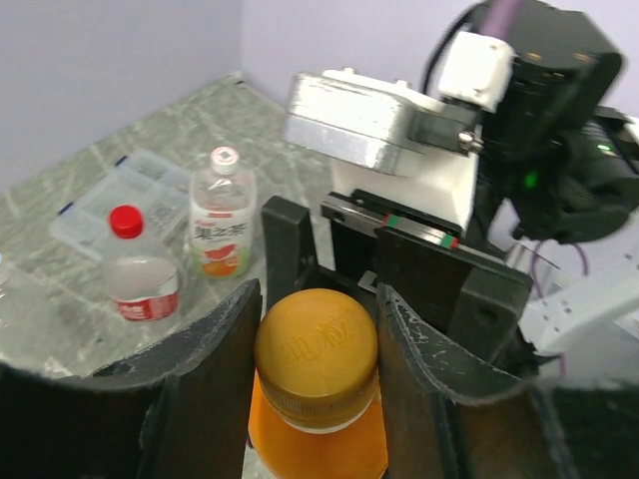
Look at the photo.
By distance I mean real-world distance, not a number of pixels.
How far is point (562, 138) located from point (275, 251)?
16.2 centimetres

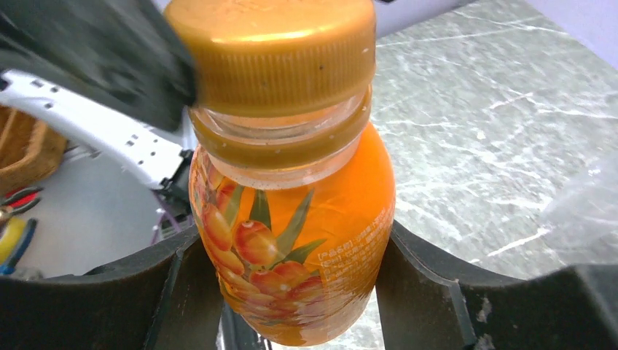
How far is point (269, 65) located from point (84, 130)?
41.1 centimetres

